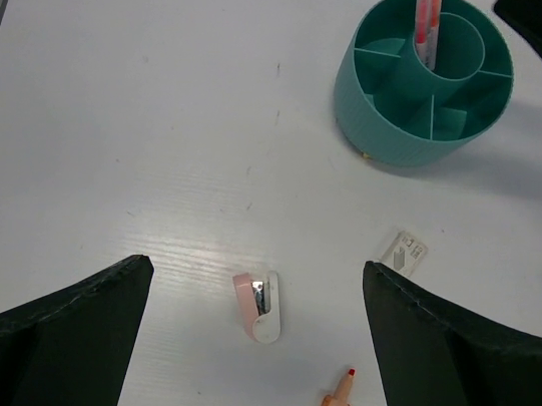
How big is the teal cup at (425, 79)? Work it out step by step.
True size ≈ 16.2 cm
Edge pixels: (386, 162), (463, 1)
Size in pixels = √((463 − 386)² + (162 − 1)²) = 178 px
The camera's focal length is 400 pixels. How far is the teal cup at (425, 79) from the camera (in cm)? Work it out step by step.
Depth = focal length × true size ÷ size in pixels = 400 × 16.2 ÷ 178 = 36.4 cm
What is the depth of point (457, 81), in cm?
31.5
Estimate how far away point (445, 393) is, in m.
0.079
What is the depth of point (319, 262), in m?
0.398
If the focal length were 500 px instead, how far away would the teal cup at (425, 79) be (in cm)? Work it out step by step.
Depth = focal length × true size ÷ size in pixels = 500 × 16.2 ÷ 178 = 45.5 cm
